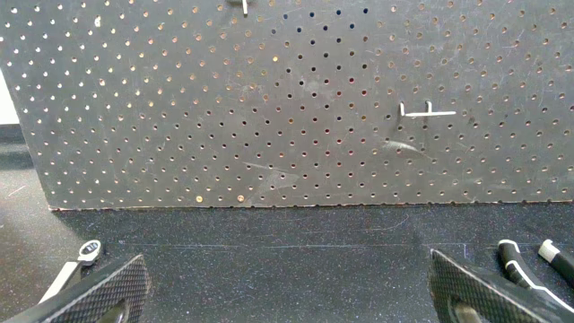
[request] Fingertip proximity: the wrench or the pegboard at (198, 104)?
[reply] The pegboard.
